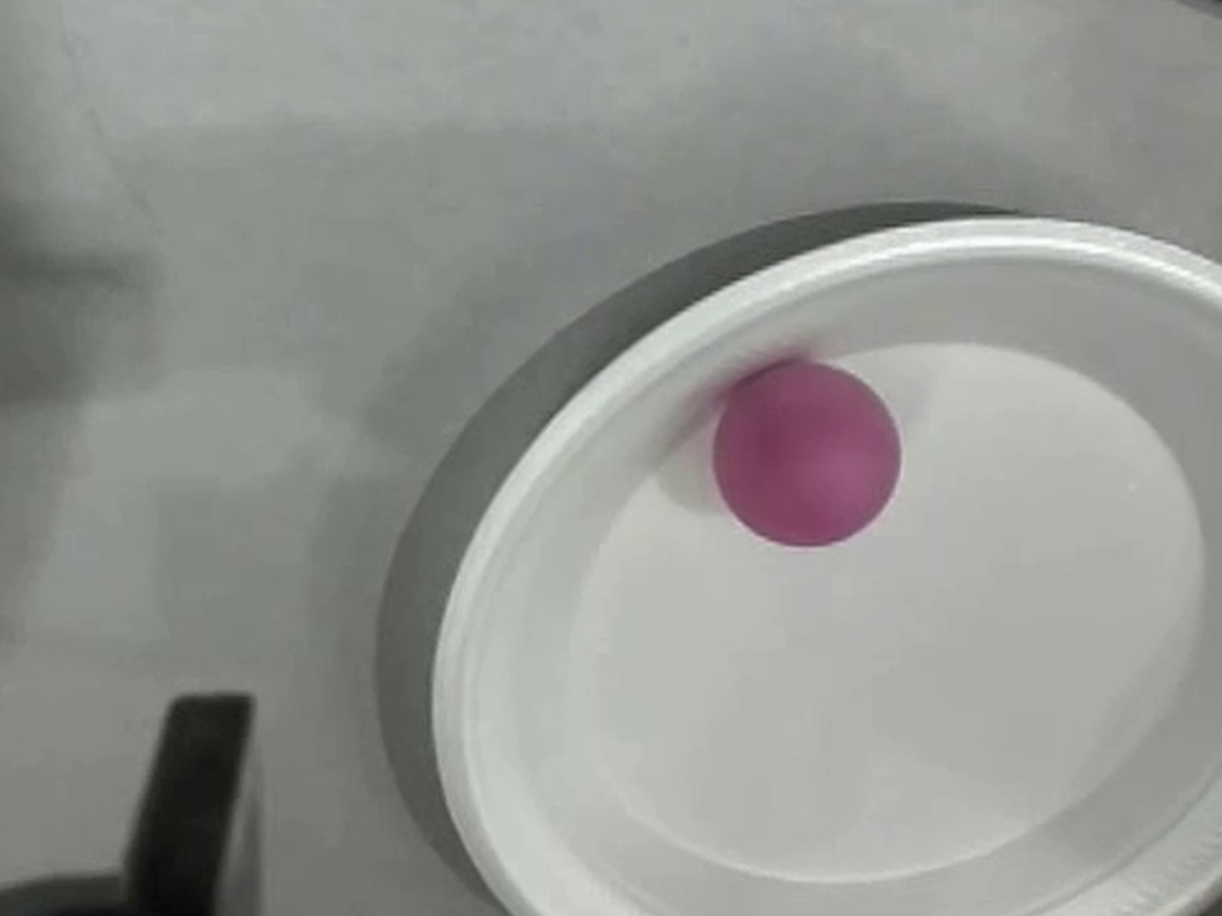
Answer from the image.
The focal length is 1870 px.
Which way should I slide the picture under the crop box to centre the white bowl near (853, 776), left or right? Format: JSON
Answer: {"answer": "left"}
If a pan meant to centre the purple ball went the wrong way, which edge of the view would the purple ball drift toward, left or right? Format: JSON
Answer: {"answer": "right"}
